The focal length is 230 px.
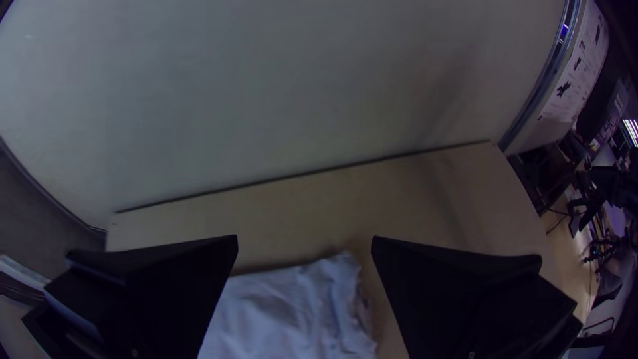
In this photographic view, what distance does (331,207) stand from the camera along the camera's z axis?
18.07 inches

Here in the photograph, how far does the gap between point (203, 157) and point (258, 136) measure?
116mm

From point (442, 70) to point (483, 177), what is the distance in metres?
0.349

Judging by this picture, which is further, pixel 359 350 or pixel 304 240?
pixel 304 240

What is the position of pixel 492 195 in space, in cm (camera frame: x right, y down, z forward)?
(52.0, 3.5, 47.7)

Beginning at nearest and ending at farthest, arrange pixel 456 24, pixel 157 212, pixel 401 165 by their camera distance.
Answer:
pixel 456 24 < pixel 157 212 < pixel 401 165

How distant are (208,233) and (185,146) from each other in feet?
0.570

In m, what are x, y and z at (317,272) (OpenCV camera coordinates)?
(0.022, 0.158, 0.382)

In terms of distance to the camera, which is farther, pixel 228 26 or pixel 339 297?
pixel 339 297

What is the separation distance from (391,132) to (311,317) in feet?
1.347

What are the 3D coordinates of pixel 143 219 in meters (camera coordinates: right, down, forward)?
(-0.367, 0.084, 0.427)

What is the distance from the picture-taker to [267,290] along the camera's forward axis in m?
0.354

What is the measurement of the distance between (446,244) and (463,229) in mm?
69

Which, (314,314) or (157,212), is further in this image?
(157,212)

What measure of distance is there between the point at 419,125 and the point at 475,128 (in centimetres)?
25.6

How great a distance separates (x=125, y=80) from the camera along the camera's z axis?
23.3 centimetres

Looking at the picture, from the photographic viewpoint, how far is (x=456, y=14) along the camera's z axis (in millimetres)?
252

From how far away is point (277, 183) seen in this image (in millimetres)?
489

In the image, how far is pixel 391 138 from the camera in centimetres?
50.0

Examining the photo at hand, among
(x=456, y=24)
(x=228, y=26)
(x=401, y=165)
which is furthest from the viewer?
(x=401, y=165)

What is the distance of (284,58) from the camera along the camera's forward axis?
29.5 cm

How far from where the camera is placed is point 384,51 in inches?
12.31

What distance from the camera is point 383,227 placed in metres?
0.435
